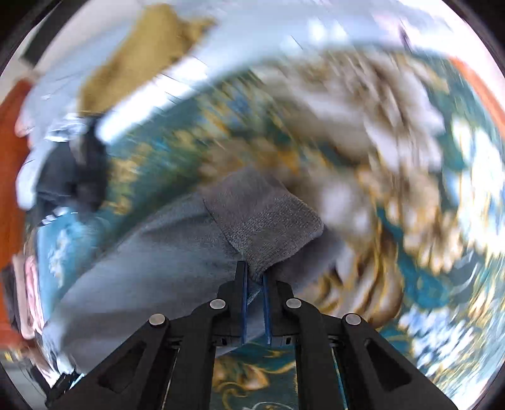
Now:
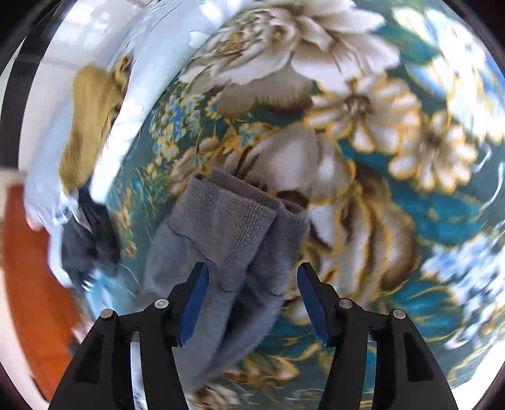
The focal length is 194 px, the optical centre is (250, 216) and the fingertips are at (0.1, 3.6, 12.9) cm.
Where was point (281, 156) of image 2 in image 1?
[328, 191]
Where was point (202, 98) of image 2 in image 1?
[270, 101]
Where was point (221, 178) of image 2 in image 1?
[272, 180]
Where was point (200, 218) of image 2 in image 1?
[241, 203]
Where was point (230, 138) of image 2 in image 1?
[286, 151]
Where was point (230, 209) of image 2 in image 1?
[286, 208]
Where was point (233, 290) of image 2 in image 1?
[254, 292]
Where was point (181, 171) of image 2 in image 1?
[219, 154]
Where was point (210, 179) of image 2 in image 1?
[263, 175]
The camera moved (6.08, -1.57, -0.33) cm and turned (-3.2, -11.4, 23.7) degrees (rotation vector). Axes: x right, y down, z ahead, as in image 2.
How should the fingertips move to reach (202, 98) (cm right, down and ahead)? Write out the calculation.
In image 1: (270, 101)
Lens distortion: too large to triangulate
Depth by eye ≈ 19.8 cm
Right of the camera ≈ -5.9 cm
Down from the camera ≈ -14.3 cm
Offset = (right, down, depth) - fingertips = (-5.9, -14.3, 19.8) - (0.1, 3.6, 12.9) = (-6.0, -17.9, 6.9) cm
Between the fingers? no
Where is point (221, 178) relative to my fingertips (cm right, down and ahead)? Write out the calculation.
In image 1: (272, 180)
Lens distortion: small
With the camera's turn undone = (272, 180) rotated by (3.2, 11.4, -23.7) degrees = (292, 153)
Shift in x = 292 - 221 = 71 px
Pixels from centre = 292 - 250 = 42 px
Depth = (focal length · move right - pixels from centre · move ahead) / shift = (194 · 6.08 - 42 · (-0.33)) / 71 = (1179.52 - (-13.86)) / 71 = 1193.38 / 71 = 16.8 cm
Right of the camera = (x - centre x) · depth / focal length = (221 - 250) · 16.8 / 194 = -2.5 cm
Down from the camera = (y - centre y) · depth / focal length = (178 - 216) · 16.8 / 194 = -3.3 cm
Offset = (right, down, depth) - fingertips = (-2.5, -3.3, 16.8) - (0.1, 3.6, 12.9) = (-2.6, -6.9, 3.9) cm
Between the fingers? no
